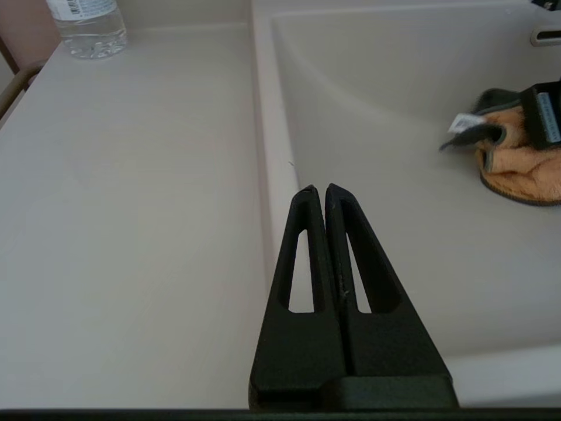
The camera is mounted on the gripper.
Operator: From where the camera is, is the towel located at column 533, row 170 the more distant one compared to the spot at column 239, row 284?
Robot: yes
